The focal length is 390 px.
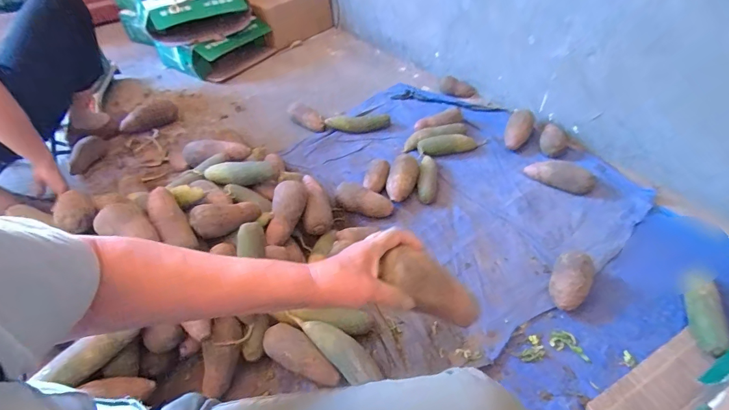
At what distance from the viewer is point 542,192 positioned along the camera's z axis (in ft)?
3.432

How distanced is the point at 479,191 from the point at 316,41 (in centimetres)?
103.5

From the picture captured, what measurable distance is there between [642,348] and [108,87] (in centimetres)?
174.1

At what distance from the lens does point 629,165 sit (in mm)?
1046

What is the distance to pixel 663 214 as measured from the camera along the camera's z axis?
96.1 cm

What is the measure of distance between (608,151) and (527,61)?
348 millimetres

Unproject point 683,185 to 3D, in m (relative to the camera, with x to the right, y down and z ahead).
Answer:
(0.792, -0.048, 0.967)

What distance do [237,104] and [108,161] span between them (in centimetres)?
42.4

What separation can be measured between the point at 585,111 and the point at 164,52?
1474 mm

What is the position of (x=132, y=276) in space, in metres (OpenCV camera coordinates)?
(-0.198, 0.061, 0.332)

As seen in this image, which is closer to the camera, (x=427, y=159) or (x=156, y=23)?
(x=427, y=159)

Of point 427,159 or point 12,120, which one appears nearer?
point 12,120

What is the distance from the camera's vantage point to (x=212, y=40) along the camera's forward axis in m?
1.366

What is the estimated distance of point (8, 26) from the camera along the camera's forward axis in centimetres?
95.9

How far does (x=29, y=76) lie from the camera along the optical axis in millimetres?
951

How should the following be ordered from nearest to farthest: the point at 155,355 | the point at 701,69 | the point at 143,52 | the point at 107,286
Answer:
the point at 107,286 → the point at 155,355 → the point at 701,69 → the point at 143,52

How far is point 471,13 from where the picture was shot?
124.0cm

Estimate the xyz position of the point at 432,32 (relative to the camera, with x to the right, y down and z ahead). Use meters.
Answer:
(0.242, -0.614, 1.388)

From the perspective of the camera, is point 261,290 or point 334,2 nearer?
point 261,290

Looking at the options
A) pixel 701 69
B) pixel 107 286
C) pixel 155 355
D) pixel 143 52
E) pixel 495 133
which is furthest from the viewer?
pixel 143 52

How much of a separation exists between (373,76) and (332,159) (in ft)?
1.534

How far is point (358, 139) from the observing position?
1.245m

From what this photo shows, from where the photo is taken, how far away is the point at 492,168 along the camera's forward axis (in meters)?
1.110
